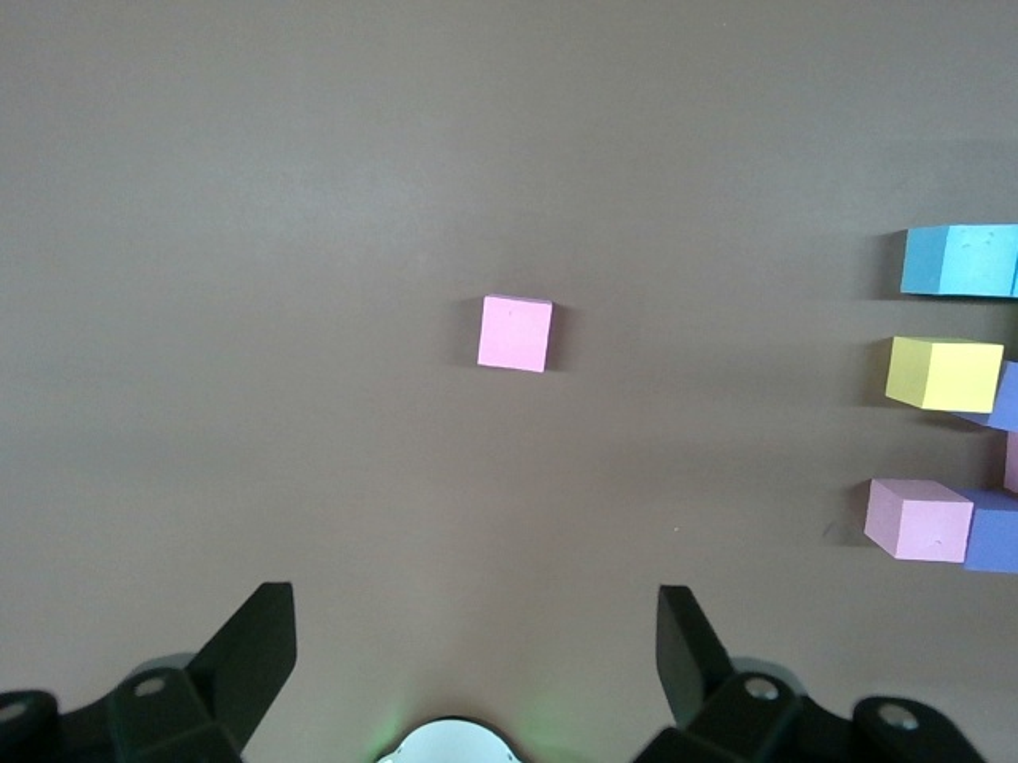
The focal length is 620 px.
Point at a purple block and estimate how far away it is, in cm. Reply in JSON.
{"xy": [916, 520], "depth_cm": 55.5}
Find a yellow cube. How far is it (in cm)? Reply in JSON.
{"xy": [939, 374], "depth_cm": 53.7}
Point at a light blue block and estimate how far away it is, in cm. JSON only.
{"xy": [951, 261], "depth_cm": 51.8}
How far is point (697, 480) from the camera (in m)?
0.63
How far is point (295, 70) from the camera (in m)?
0.58
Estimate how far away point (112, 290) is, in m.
0.62
